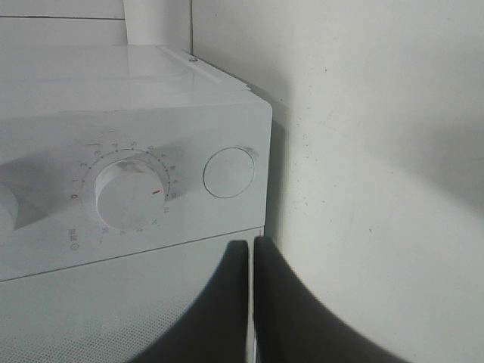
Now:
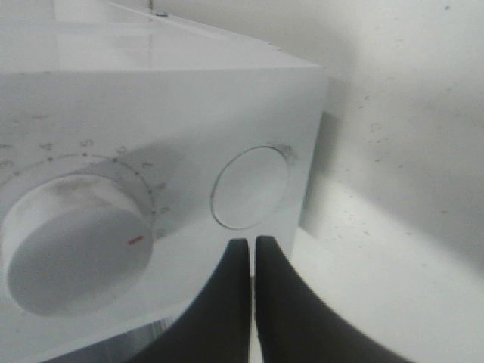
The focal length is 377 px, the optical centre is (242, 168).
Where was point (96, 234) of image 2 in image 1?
[136, 187]
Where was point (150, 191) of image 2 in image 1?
[166, 170]
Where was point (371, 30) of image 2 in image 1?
[300, 78]
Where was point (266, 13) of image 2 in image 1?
[255, 64]
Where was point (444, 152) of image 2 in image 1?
[331, 149]
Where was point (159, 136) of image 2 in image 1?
[170, 140]
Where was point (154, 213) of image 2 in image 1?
[169, 183]
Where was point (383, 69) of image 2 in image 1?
[306, 101]
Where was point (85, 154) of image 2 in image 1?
[132, 149]
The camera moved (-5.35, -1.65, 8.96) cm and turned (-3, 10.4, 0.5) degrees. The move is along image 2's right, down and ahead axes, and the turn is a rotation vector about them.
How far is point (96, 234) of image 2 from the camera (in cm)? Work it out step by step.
In image 1: (136, 187)
Lens distortion: small
Corrected for the turn = (136, 187) rotated by (3, -10.4, -0.5) degrees = (58, 169)
Parallax in y = 169 − 234 = -65 px
Pixels from centre = 169 − 168 = 1 px
Depth = (focal length × move down − pixels from centre × move ahead) / parallax = (377 × (-1.65) − 1 × 8.96) / (-65) = (-622.05 − 8.96) / (-65) = -631.01 / (-65) = 9.7 cm
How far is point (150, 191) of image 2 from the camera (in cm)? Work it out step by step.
In image 1: (166, 170)
Lens distortion: small
Corrected for the turn = (166, 170) rotated by (3, -10.4, -0.5) degrees = (91, 151)
Parallax in x = 91 − 150 = -59 px
Pixels from centre = 91 − 242 = -151 px
Depth = (focal length × move right − pixels from centre × move ahead) / parallax = (377 × (-5.35) − (-151) × 8.96) / (-59) = (-2016.95 − (-1352.96)) / (-59) = -663.99 / (-59) = 11.3 cm
